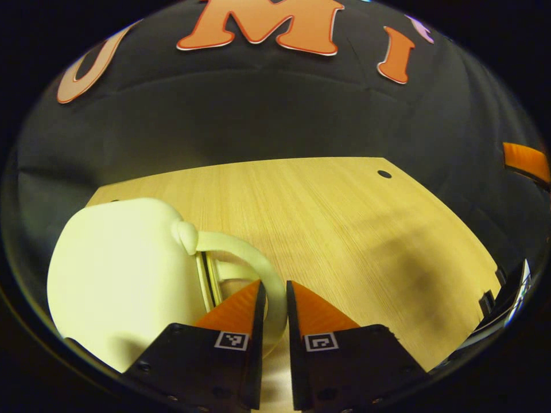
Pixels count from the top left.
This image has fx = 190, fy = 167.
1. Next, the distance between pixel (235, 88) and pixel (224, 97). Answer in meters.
Just about 0.037 m.
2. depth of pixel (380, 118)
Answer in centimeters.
48.5 cm.
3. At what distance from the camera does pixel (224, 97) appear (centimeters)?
Looks like 34.7 cm.
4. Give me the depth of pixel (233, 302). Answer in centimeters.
Roughly 10.0 cm from the viewpoint.
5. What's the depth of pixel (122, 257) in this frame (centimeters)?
Roughly 10.6 cm.
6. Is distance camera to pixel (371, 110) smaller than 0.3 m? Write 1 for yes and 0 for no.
0
